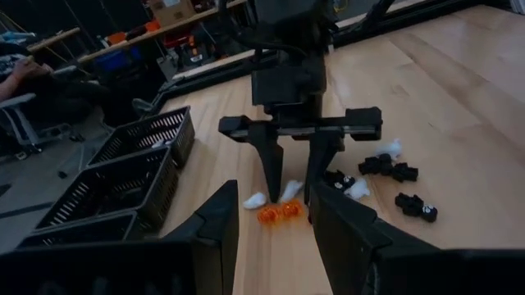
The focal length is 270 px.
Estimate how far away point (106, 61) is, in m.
2.66
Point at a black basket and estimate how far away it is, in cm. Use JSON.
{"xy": [165, 128], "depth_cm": 46.5}
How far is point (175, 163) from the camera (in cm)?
39.3
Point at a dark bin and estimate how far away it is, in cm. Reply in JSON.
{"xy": [116, 228], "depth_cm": 27.9}
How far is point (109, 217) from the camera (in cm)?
27.4
